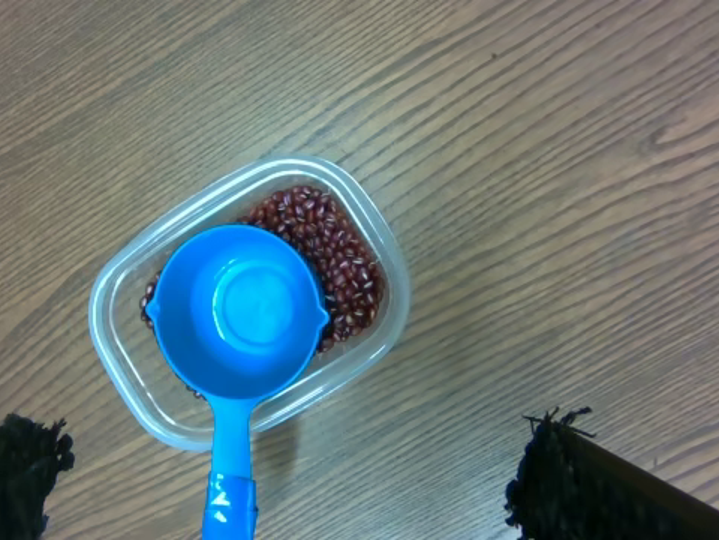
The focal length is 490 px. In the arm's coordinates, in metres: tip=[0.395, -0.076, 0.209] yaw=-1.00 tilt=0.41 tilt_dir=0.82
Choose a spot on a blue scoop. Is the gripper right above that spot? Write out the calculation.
Blue scoop: pixel (235, 312)
Where the gripper would land: (326, 331)
Gap right in the image ≈ -0.052 m
Gap up in the image ≈ 0.004 m
Image right, in the arm's axes = (cos(yaw), sin(yaw)) = (cos(-1.00), sin(-1.00)) = (0.540, -0.841)
Image up, in the arm's axes = (-sin(yaw), cos(yaw)) = (0.841, 0.540)
Move = gap right · image right + gap up · image up = -0.052 · (0.540, -0.841) + 0.004 · (0.841, 0.540) = (-0.025, 0.046) m
Target = tip + move = (0.395, -0.076) + (-0.025, 0.046) = (0.370, -0.030) m
Length of the move = √((-0.025)² + 0.046²) = 0.052 m
Lined up (within 0.02 m)? 0.052 ≥ 0.02, so no
